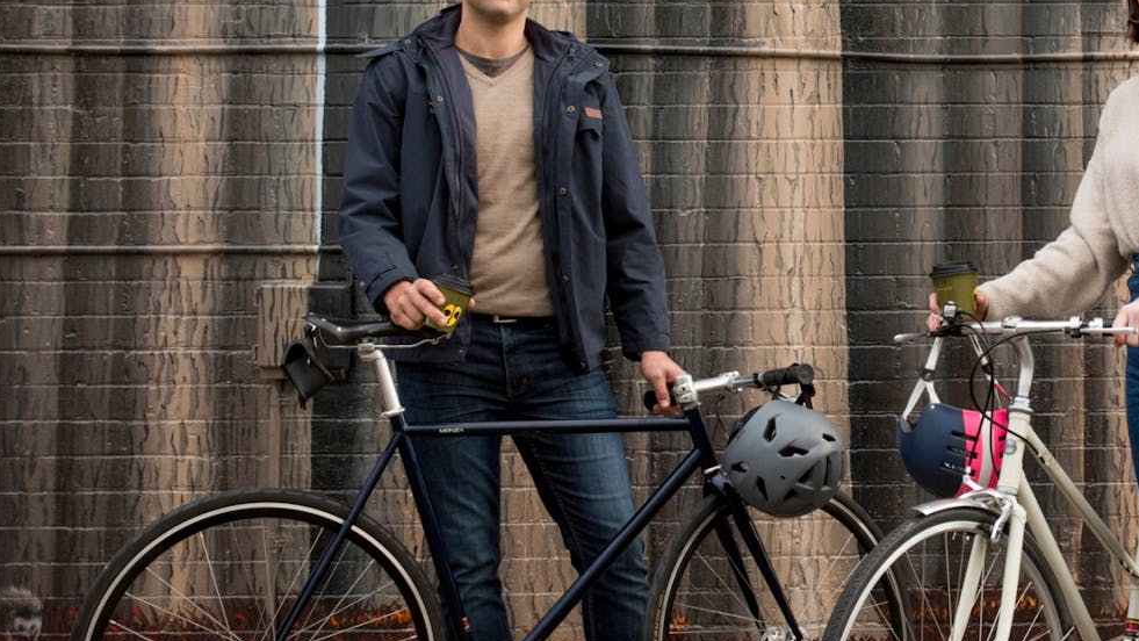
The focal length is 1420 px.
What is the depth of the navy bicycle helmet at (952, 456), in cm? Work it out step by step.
Opposite edges: (899, 448), (1003, 448)
Physical size ≈ 23.3 cm
Apparent size = 1003 − 899 = 104 px
Depth = focal length × physical size ÷ apparent size = 1420 × 23.3 ÷ 104 = 318.1 cm
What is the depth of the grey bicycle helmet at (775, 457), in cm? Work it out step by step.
Opposite edges: (720, 457), (845, 457)
Physical size ≈ 28.0 cm
Apparent size = 845 − 720 = 125 px
Depth = focal length × physical size ÷ apparent size = 1420 × 28.0 ÷ 125 = 318.1 cm
